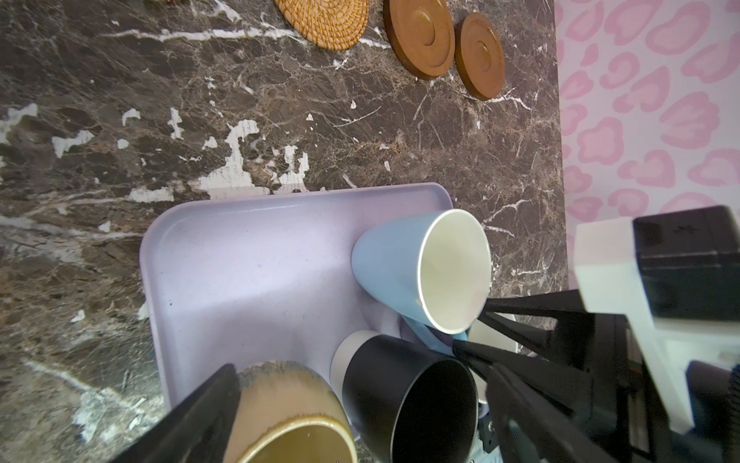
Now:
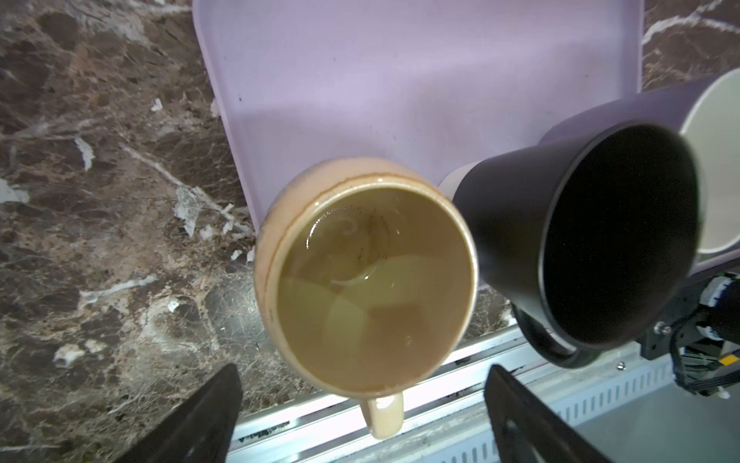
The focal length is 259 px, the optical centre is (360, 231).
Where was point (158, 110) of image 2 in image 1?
[79, 320]
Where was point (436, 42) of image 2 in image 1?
[335, 249]
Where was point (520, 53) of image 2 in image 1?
hidden
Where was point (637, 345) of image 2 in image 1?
[480, 442]
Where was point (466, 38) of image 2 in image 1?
[356, 245]
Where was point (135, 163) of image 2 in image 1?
[36, 376]
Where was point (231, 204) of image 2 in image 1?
[144, 398]
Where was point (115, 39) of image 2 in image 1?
[46, 262]
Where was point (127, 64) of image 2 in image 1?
[54, 282]
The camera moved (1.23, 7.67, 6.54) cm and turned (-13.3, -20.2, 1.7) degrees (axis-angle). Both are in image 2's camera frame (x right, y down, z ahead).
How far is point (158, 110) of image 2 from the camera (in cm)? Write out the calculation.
Same point in image 1: (79, 320)
Lens distortion: small, but non-square pixels can throw off triangulation
Depth by eye ~ 14.9 cm
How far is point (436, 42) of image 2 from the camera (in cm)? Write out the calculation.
Same point in image 1: (335, 249)
Lens distortion: small, but non-square pixels can throw off triangulation
Depth by eye ~ 17.4 cm
